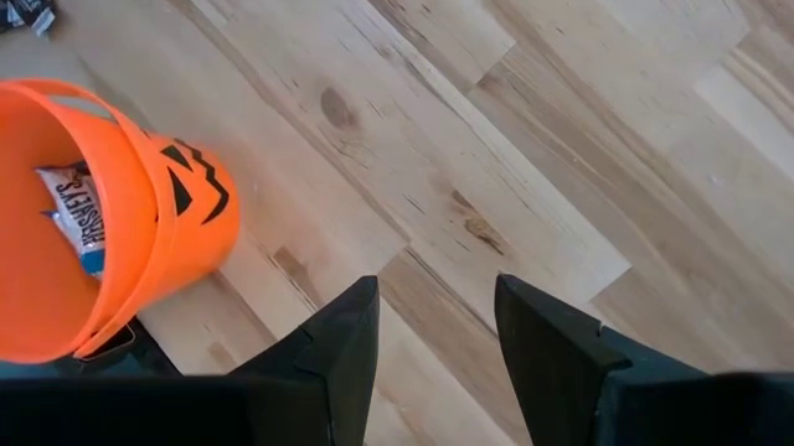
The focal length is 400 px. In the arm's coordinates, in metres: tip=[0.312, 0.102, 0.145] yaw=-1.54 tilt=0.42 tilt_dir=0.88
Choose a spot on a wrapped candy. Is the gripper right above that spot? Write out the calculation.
Wrapped candy: at (77, 221)
Spot straight below the gripper: (498, 232)
Offset right in the image ≈ -0.260 m
Offset up in the image ≈ 0.006 m
Image right, in the arm's axes = (cos(yaw), sin(yaw)) = (cos(-1.54), sin(-1.54)) = (0.031, -1.000)
Image up, in the arm's axes = (-sin(yaw), cos(yaw)) = (1.000, 0.031)
Move = offset right × image right + offset up × image up = -0.260 × (0.031, -1.000) + 0.006 × (1.000, 0.031) = (-0.002, 0.260) m
Target = tip + move = (0.312, 0.102) + (-0.002, 0.260) = (0.310, 0.362) m
Length of the move = √((-0.002)² + 0.260²) = 0.260 m
Lined up (within 0.02 m)? 0.260 ≥ 0.02, so no
